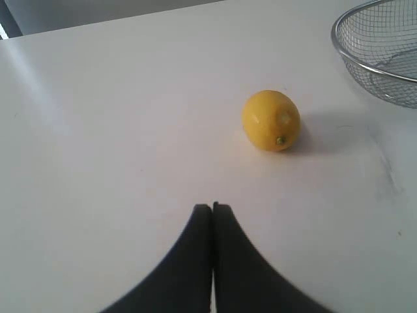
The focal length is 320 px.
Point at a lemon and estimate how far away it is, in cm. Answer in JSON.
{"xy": [272, 120], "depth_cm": 28.2}
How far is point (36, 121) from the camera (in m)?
0.409
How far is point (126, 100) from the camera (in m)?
0.421
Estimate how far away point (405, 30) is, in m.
0.416
